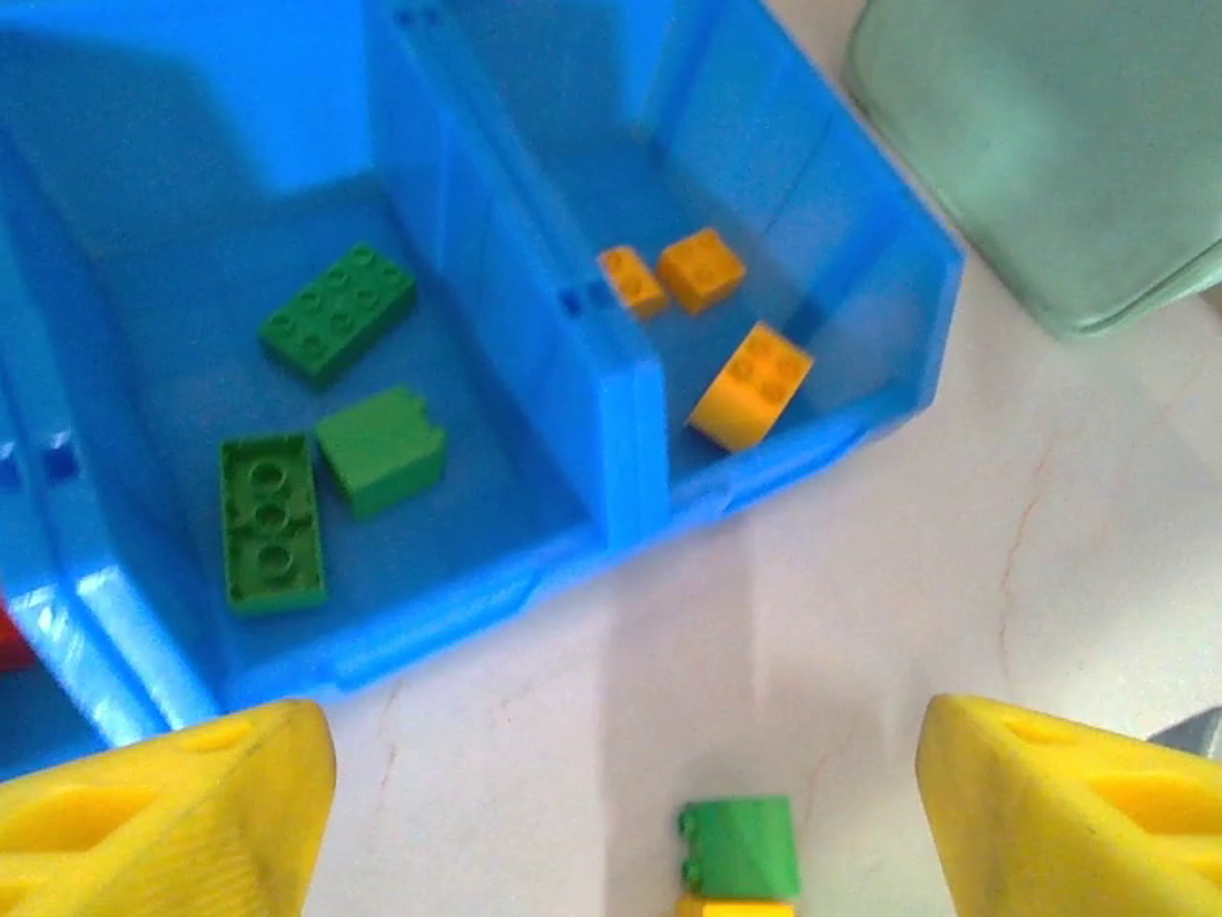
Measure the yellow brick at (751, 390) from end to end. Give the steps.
True size ~ 5.7 cm
Edges: (716, 440), (787, 341)
Size in the image = sqrt((787 - 716)**2 + (440 - 341)**2) = 122 px
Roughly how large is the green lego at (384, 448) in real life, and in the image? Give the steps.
True size ~ 3.9 cm
Edges: (335, 473), (431, 426)
Size in the image = sqrt((431 - 335)**2 + (473 - 426)**2) = 107 px
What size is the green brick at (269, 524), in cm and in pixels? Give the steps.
True size ~ 6.5 cm
Edges: (260, 437), (278, 610)
Size in the image = sqrt((278 - 260)**2 + (610 - 437)**2) = 174 px
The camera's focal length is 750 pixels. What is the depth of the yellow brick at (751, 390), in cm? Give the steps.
Depth = focal length * true size / size in the image = 750 * 5.7 / 122 = 35.0 cm
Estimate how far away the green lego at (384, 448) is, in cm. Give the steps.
Depth = focal length * true size / size in the image = 750 * 3.9 / 107 = 27.3 cm
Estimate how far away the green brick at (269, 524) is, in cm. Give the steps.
Depth = focal length * true size / size in the image = 750 * 6.5 / 174 = 28.0 cm
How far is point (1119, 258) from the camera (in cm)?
39.0
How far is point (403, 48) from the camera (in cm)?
27.0
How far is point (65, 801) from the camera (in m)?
0.071
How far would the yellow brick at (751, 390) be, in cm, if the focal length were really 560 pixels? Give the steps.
Depth = focal length * true size / size in the image = 560 * 5.7 / 122 = 26.2 cm
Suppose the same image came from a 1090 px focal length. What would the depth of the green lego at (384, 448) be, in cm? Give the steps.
Depth = focal length * true size / size in the image = 1090 * 3.9 / 107 = 39.7 cm
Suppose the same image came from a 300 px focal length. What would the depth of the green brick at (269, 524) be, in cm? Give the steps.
Depth = focal length * true size / size in the image = 300 * 6.5 / 174 = 11.2 cm
